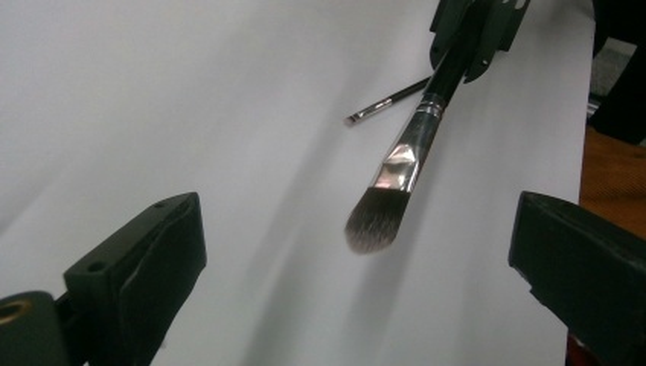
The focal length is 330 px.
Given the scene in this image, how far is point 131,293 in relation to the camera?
61mm

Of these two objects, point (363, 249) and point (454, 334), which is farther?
point (454, 334)

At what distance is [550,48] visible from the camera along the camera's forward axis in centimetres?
27.1

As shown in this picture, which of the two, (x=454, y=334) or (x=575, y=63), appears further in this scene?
(x=575, y=63)

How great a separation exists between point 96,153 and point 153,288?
0.540 ft

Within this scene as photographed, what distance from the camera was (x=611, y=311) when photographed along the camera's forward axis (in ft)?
0.21

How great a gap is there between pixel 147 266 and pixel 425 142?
0.10 m

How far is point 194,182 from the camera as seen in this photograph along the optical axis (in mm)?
190

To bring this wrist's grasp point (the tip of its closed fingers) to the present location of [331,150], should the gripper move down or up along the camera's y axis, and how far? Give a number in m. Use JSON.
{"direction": "up", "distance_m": 0.028}

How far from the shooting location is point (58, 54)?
0.23 m

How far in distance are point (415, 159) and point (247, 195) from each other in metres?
0.10

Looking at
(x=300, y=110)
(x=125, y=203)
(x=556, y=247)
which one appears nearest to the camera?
(x=556, y=247)

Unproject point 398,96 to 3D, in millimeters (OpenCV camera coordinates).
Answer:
(52, -60, 228)

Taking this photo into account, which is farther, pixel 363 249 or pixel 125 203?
pixel 125 203

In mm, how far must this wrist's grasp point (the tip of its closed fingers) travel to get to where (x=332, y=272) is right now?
72

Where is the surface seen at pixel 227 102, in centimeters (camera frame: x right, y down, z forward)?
(-6.3, -5.3, 21.8)

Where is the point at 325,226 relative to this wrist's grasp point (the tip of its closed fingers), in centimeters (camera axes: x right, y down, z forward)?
(-0.9, 1.7, 7.1)

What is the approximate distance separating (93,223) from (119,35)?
146 millimetres

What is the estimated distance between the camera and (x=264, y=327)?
15.8 centimetres

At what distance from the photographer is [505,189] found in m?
0.20

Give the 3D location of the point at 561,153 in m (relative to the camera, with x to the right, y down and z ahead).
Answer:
(0.160, -0.020, 0.221)

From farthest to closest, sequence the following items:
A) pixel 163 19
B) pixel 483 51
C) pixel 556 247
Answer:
pixel 163 19 > pixel 483 51 > pixel 556 247

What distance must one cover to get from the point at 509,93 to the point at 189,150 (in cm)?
22.7

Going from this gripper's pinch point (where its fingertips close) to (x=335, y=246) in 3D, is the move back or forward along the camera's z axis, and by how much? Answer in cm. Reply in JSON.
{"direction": "forward", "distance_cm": 6.6}

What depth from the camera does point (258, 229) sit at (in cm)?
18.0

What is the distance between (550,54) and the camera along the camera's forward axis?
26.8 centimetres
